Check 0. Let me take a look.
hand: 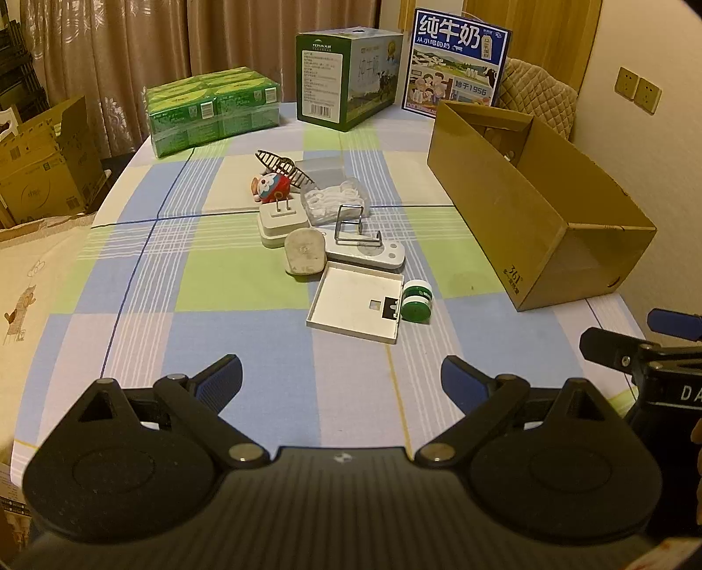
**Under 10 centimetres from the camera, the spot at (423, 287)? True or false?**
False

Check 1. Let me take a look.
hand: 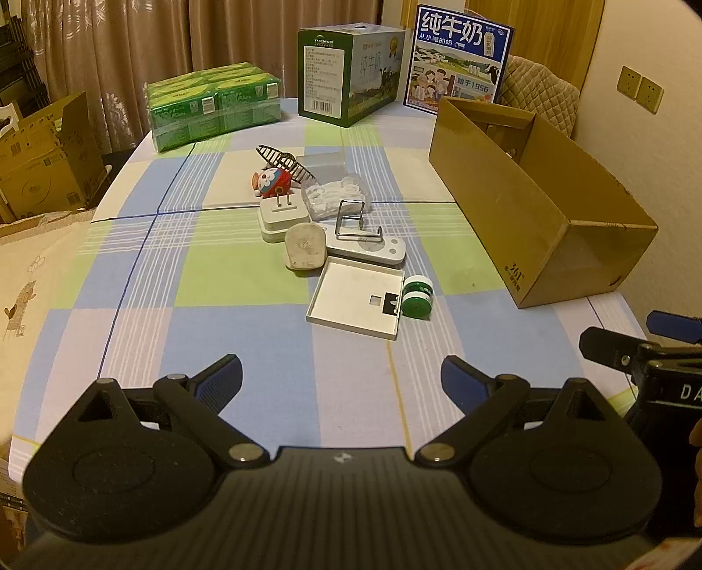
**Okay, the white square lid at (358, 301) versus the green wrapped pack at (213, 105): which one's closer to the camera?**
Of the white square lid at (358, 301) and the green wrapped pack at (213, 105), the one in front from the camera's view is the white square lid.

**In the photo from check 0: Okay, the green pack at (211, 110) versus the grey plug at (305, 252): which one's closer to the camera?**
In the depth comparison of the green pack at (211, 110) and the grey plug at (305, 252), the closer one is the grey plug.

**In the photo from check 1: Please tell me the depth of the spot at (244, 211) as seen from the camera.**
The scene depth at the spot at (244, 211) is 42.3 centimetres.

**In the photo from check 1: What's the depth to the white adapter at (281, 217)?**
The distance between the camera and the white adapter at (281, 217) comes out to 37.8 centimetres.

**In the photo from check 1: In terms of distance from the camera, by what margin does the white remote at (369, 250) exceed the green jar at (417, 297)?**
Compared with the green jar at (417, 297), the white remote at (369, 250) is farther from the lens by 5.5 centimetres.

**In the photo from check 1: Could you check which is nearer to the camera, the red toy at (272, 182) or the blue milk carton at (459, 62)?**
In the depth comparison of the red toy at (272, 182) and the blue milk carton at (459, 62), the closer one is the red toy.

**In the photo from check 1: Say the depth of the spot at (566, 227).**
By my estimate, the spot at (566, 227) is 24.6 centimetres from the camera.

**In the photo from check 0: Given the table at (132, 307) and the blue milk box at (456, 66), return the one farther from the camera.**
Between the table at (132, 307) and the blue milk box at (456, 66), the one lying at greater depth is the blue milk box.

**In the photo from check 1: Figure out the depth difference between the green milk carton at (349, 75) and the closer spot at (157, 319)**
The green milk carton at (349, 75) sits deeper in the scene than the spot at (157, 319), by 22.4 centimetres.

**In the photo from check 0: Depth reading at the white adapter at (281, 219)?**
The distance between the camera and the white adapter at (281, 219) comes out to 38.3 centimetres.

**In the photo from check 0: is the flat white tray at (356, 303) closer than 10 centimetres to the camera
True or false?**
False

